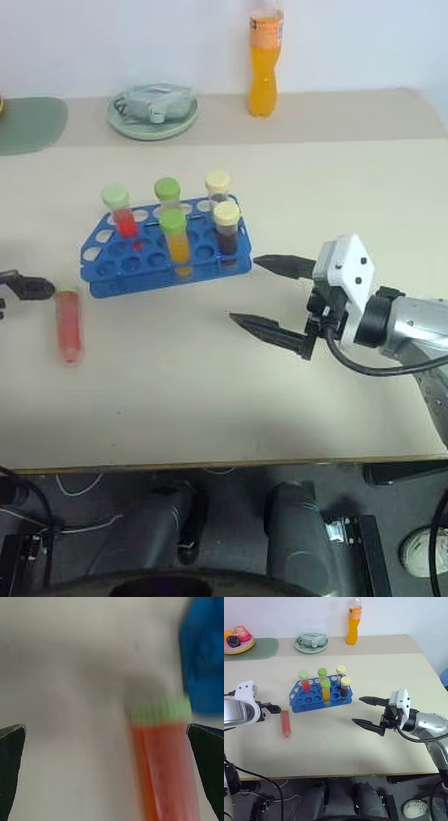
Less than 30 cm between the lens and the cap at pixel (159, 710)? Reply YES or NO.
YES.
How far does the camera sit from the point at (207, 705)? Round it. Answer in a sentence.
The picture puts the point at (207, 705) at a depth of 16 cm.
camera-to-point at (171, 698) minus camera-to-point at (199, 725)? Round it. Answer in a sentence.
Measured from the camera, the point at (171, 698) sits behind the point at (199, 725) by 6 cm.
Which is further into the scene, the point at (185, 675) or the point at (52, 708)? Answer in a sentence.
Between the point at (185, 675) and the point at (52, 708), the object deeper in the scene is the point at (185, 675).
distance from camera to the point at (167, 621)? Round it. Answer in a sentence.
Seen from the camera, the point at (167, 621) lies at a depth of 17 cm.
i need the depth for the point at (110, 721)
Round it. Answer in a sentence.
Looking through the camera, the point at (110, 721) is about 15 cm away.
